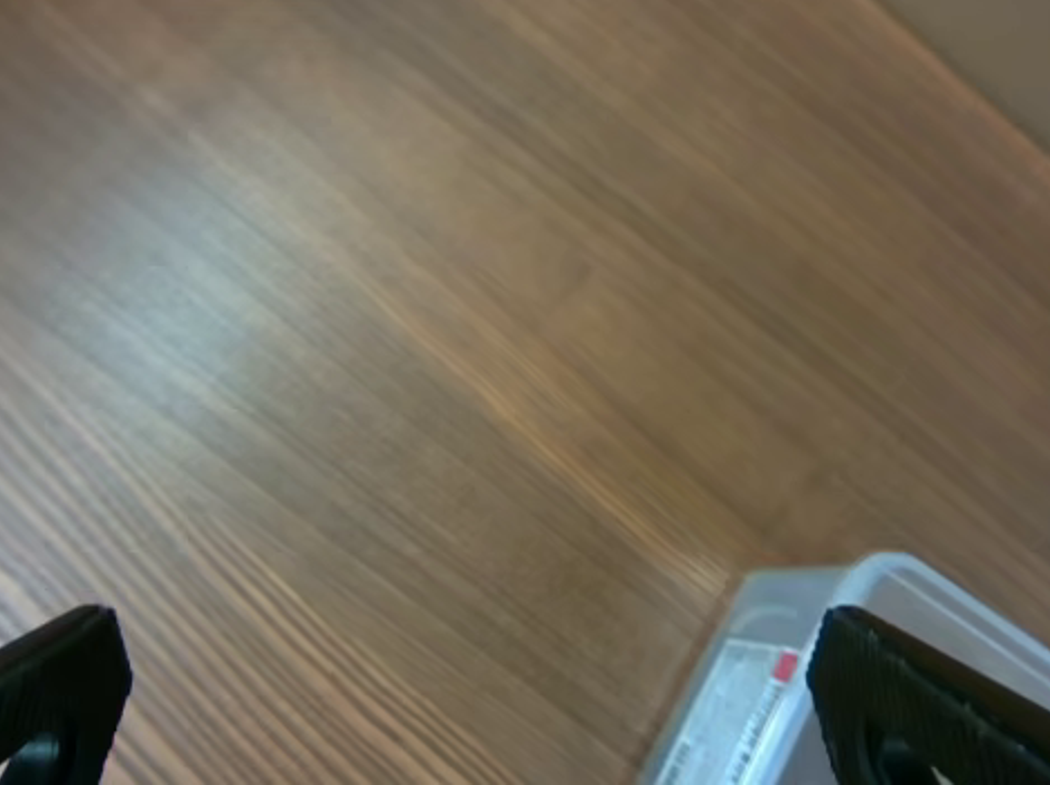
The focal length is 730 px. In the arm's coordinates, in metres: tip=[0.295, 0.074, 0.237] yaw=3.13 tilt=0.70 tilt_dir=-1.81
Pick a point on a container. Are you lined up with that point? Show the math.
Container: at (739, 739)
Where the gripper would land if it went straight down: (370, 572)
Gap right in the picture ≈ 0.143 m
Gap up in the picture ≈ -0.061 m
Picture right, in the arm's axes = (cos(yaw), sin(yaw)) = (cos(3.13), sin(3.13)) = (-1.000, 0.012)
Picture up, in the arm's axes = (-sin(yaw), cos(yaw)) = (-0.012, -1.000)
Move = gap right × picture right + gap up × picture up = 0.143 × (-1.000, 0.012) + (-0.061) × (-0.012, -1.000) = (-0.142, 0.063) m
New position = tip + move = (0.295, 0.074) + (-0.142, 0.063) = (0.153, 0.137) m
Length of the move = √((-0.142)² + 0.063²) = 0.155 m
Lined up (within 0.02 m)? 0.155 ≥ 0.02, so no
